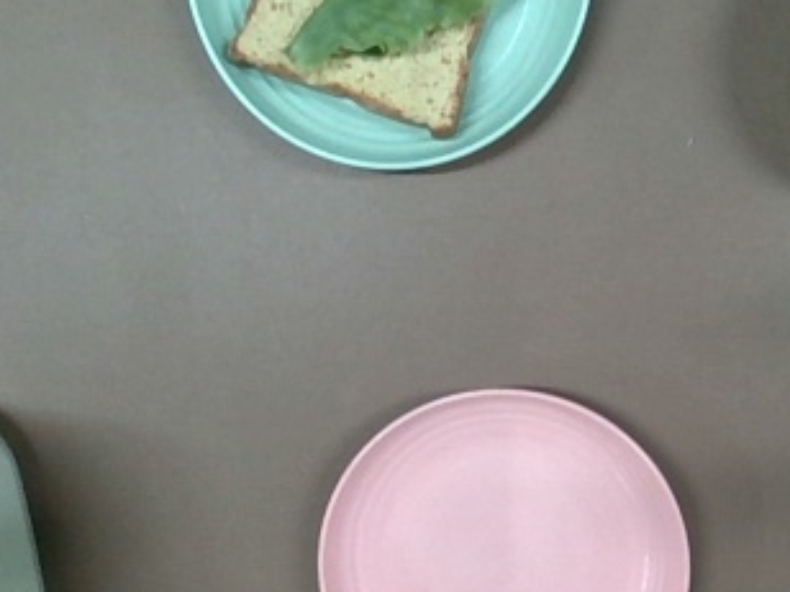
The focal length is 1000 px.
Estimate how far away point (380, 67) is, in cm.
48.3
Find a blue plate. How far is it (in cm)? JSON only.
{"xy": [534, 24], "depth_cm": 49.1}
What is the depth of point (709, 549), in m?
0.549
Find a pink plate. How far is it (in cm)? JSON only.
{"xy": [506, 565], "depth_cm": 55.2}
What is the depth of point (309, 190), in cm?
51.9
